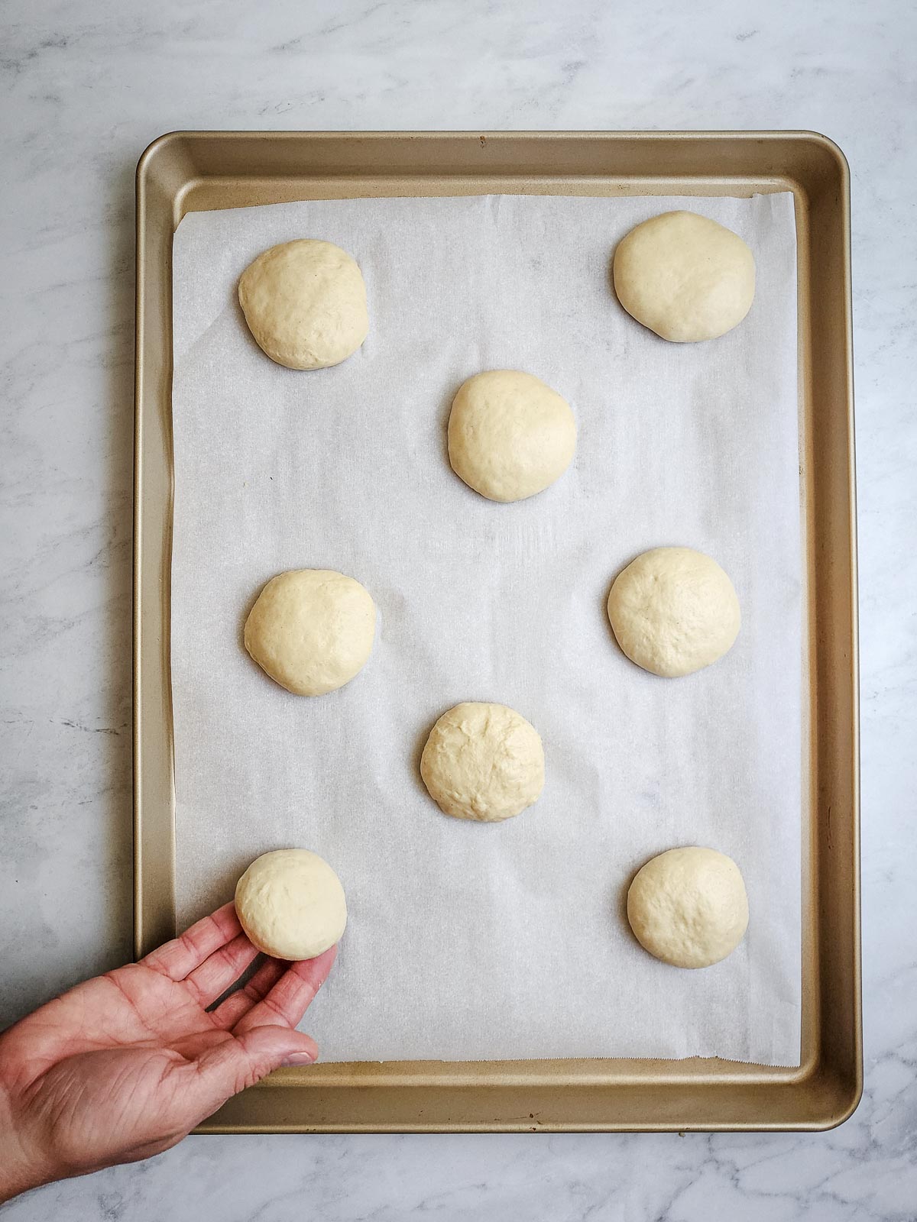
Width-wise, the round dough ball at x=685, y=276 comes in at six centimetres.
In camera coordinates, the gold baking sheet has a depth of fifty centimetres.
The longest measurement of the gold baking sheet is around forty-six centimetres.
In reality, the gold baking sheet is thirty-three centimetres wide.
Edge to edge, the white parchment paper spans twenty-nine centimetres.
